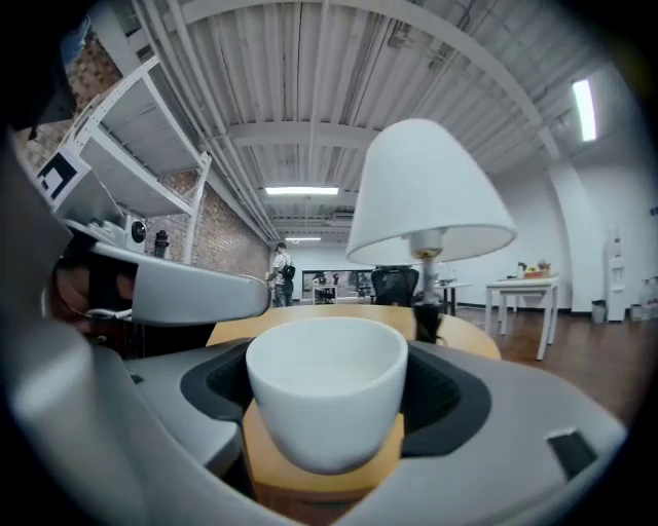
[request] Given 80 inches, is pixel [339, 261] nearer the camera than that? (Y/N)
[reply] N
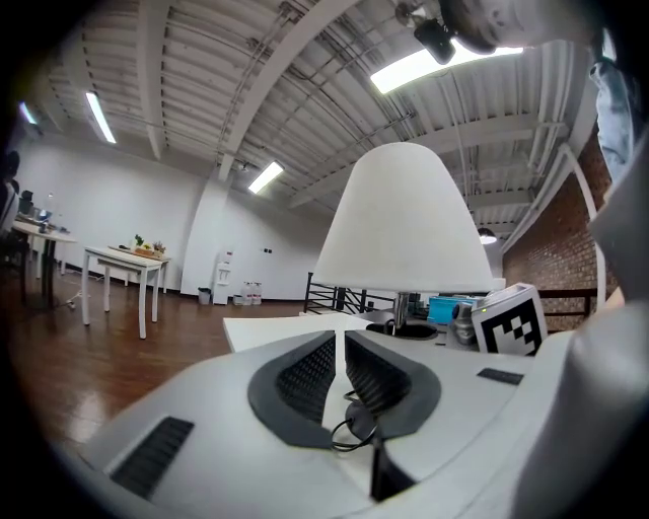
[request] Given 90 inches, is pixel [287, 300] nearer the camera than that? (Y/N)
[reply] N
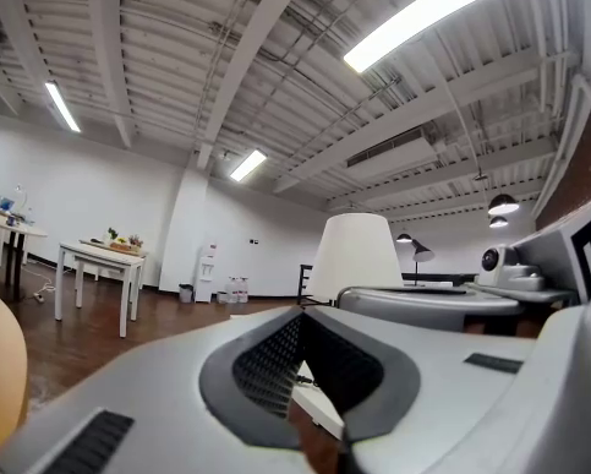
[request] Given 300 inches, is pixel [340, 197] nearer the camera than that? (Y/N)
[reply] Y
